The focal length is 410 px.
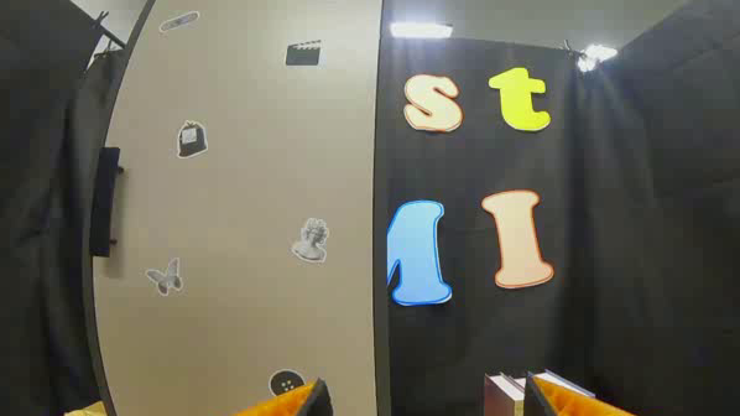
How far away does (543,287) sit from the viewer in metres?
1.037

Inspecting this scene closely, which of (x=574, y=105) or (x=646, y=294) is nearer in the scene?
(x=646, y=294)

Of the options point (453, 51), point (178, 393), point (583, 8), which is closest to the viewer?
point (178, 393)

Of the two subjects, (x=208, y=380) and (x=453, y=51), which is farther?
(x=453, y=51)

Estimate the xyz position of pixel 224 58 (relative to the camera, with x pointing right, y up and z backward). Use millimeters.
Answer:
(-198, 219, -468)

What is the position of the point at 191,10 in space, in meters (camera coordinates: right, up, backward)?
(-0.280, 0.327, -0.484)

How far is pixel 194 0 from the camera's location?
0.488m

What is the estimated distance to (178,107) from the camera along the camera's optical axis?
17.93 inches

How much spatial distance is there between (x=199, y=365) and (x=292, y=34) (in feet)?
1.578

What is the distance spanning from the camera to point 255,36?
1.555 ft

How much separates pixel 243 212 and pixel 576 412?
1.311ft

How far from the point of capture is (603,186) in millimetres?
875

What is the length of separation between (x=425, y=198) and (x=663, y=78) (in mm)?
750

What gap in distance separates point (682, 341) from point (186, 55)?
1024 mm

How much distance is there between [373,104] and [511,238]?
2.520 ft

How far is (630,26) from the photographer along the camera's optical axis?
2.085 m

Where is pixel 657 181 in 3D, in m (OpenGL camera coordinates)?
(0.626, 0.068, -0.704)

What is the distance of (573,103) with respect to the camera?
104.8cm

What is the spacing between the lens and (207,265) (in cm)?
42.6

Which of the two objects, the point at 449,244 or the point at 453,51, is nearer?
the point at 449,244

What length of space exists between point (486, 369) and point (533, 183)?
645mm

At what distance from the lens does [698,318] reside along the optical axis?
0.540 m

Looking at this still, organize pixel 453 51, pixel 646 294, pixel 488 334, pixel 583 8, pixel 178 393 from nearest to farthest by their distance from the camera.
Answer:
pixel 178 393 < pixel 646 294 < pixel 488 334 < pixel 453 51 < pixel 583 8
